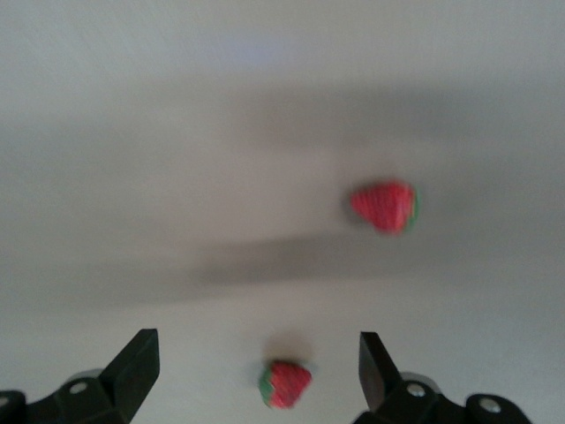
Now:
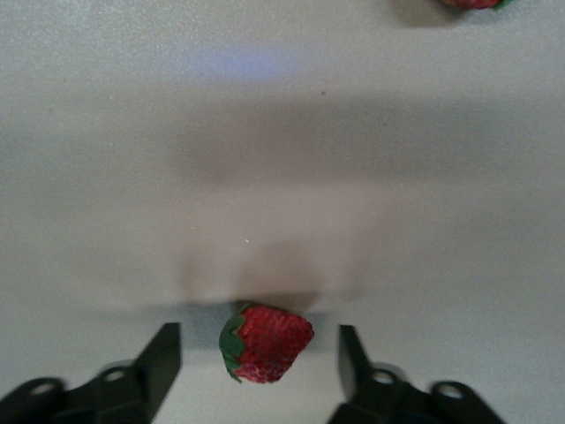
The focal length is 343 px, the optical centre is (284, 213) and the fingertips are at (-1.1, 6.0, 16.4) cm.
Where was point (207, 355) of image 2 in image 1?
[251, 394]
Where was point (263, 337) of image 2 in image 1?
[283, 383]
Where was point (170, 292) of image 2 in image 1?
[229, 357]
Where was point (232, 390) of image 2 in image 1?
[266, 414]
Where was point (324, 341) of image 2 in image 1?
[319, 383]
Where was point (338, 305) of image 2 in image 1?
[326, 361]
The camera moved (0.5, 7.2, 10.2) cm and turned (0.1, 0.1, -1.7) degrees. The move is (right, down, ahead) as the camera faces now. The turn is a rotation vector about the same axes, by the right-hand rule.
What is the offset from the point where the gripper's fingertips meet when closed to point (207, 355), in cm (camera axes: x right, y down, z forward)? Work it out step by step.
Match in image 1: (251, 394)
Lens distortion: small
With the camera's turn undone = (251, 394) rotated by (-0.1, -0.1, 1.7) degrees = (245, 394)
Shift in y = 394 - 355 = 39 px
Pixels from centre = 394 - 213 = 181 px
Depth = (focal length * move down - pixels from centre * move ahead) / shift = (343 * 7.2 - 181 * 10.2) / 39 = (2469.6 - 1846.2) / 39 = 623.4 / 39 = 16.0 cm
Right of the camera = (x - centre x) * depth / focal length = (207 - 284) * 16.0 / 343 = -3.6 cm
Down from the camera = (y - centre y) * depth / focal length = (355 - 213) * 16.0 / 343 = 6.6 cm
Offset = (right, down, depth) - fingertips = (-3.6, 6.6, 16.0) - (-1.1, 6.0, 16.4) = (-2.5, 0.6, -0.4) cm
If I closed now, would that point be between the fingertips? maybe
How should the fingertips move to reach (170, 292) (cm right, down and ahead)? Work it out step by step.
Match in image 1: (229, 357)
Lens distortion: small
With the camera's turn undone = (229, 357) rotated by (-0.1, -0.1, 1.7) degrees = (224, 356)
Shift in y = 356 - 292 = 64 px
Pixels from centre = 356 - 213 = 143 px
Depth = (focal length * move down - pixels from centre * move ahead) / shift = (343 * 7.2 - 143 * 10.2) / 64 = (2469.6 - 1458.6) / 64 = 1011 / 64 = 15.8 cm
Right of the camera = (x - centre x) * depth / focal length = (170 - 284) * 15.8 / 343 = -5.3 cm
Down from the camera = (y - centre y) * depth / focal length = (292 - 213) * 15.8 / 343 = 3.6 cm
Offset = (right, down, depth) - fingertips = (-5.3, 3.6, 15.8) - (-1.1, 6.0, 16.4) = (-4.2, -2.4, -0.6) cm
If I closed now, would that point be between the fingertips? no
